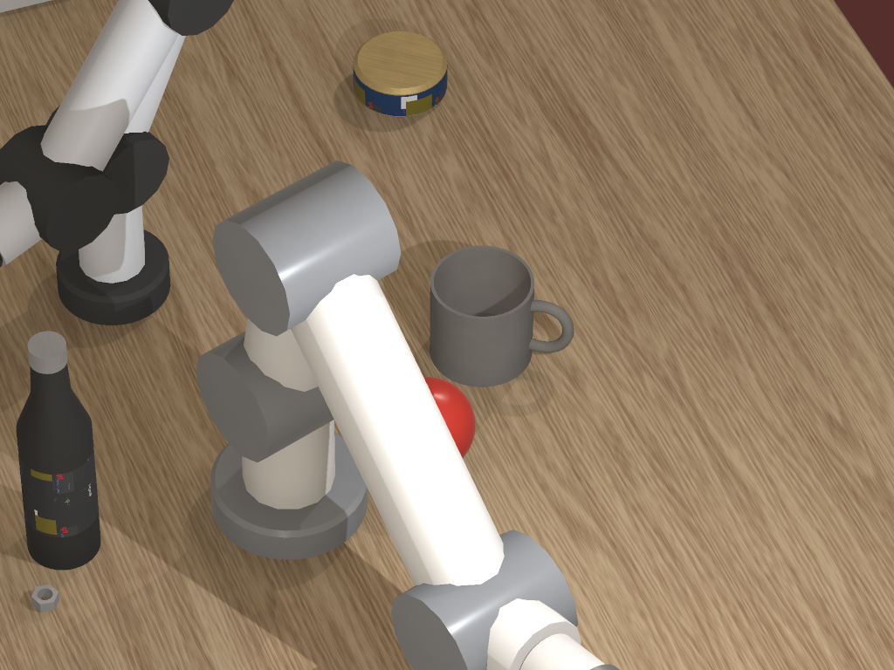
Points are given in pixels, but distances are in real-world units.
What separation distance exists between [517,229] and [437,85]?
173 mm

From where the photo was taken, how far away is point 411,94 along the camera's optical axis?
12.170ft

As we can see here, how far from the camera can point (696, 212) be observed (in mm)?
3650

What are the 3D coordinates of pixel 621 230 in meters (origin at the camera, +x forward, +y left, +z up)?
(3.633, -0.153, 0.091)

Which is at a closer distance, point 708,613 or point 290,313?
point 290,313

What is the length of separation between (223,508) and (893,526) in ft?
1.799

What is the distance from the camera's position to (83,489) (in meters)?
3.297

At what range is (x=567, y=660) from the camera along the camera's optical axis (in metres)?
3.109

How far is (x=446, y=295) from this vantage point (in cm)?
352.2

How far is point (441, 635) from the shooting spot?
123.62 inches

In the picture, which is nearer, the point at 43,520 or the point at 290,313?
the point at 290,313

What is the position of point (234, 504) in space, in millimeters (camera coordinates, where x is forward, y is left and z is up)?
(3357, 172, -138)

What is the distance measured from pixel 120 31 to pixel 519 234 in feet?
1.465

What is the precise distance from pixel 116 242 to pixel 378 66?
35.5cm

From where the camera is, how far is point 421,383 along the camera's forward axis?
10.356 ft

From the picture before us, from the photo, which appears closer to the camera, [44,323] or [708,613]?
[708,613]

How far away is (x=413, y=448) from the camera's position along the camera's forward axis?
10.301ft
